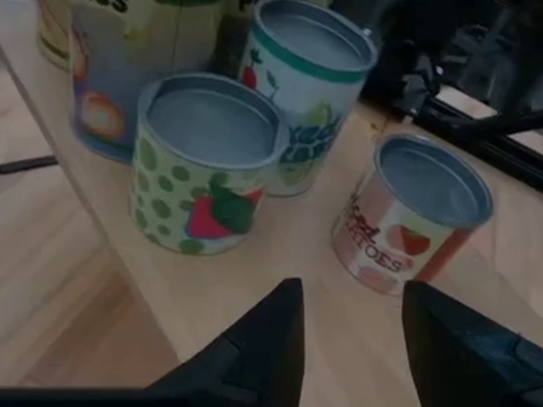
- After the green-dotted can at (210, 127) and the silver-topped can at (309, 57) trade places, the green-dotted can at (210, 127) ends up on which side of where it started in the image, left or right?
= right
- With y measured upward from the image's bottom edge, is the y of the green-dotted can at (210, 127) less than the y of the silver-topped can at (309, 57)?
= yes
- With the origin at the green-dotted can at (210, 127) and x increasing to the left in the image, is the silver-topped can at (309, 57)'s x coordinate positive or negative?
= negative
